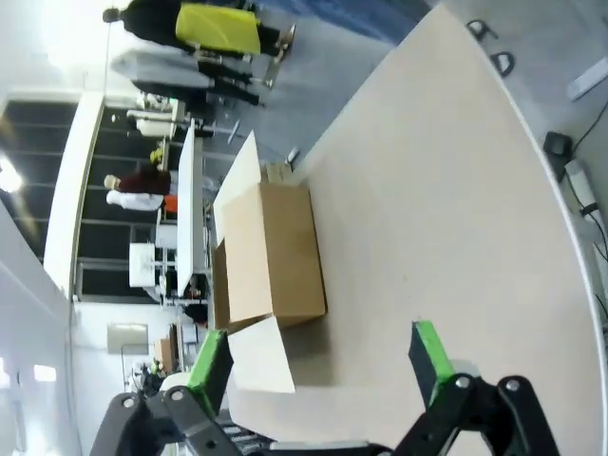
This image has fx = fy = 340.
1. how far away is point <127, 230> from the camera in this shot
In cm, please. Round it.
Roughly 572 cm.
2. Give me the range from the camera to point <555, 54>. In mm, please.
It's 826 mm away.
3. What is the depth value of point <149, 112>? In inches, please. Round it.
180 in from the camera.
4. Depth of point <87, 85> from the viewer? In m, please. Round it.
I'd estimate 4.65 m.
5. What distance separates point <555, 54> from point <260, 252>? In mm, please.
About 1161 mm, straight-line.
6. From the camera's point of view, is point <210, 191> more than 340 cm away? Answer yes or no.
yes
